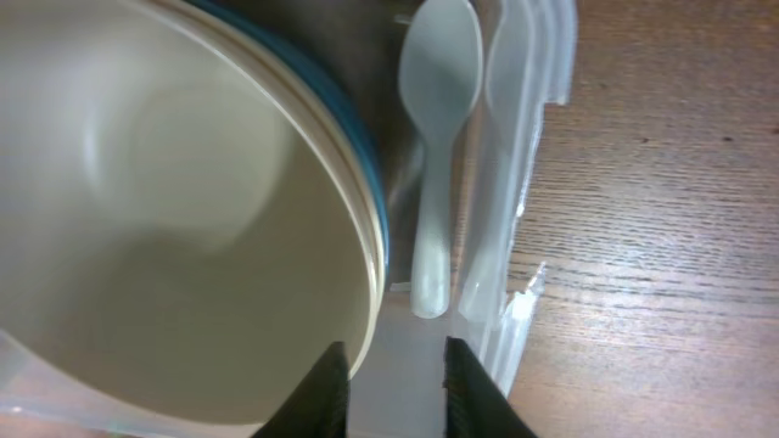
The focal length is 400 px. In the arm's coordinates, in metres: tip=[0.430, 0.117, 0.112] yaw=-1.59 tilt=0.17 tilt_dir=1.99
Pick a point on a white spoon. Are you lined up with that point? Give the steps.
White spoon: pixel (442, 59)
Spot straight below the gripper: (424, 174)
Gap right in the picture ≈ 0.006 m
Gap up in the picture ≈ 0.054 m
Picture right, in the arm's axes = (cos(yaw), sin(yaw)) = (cos(-1.59), sin(-1.59)) = (-0.019, -1.000)
Picture up, in the arm's axes = (-sin(yaw), cos(yaw)) = (1.000, -0.019)
Move = gap right × picture right + gap up × picture up = 0.006 × (-0.019, -1.000) + 0.054 × (1.000, -0.019) = (0.054, -0.007) m
Target = tip + move = (0.430, 0.117) + (0.054, -0.007) = (0.484, 0.110) m
Length of the move = √(0.054² + (-0.007)²) = 0.054 m
Lined up (within 0.02 m)? 0.054 ≥ 0.02, so no
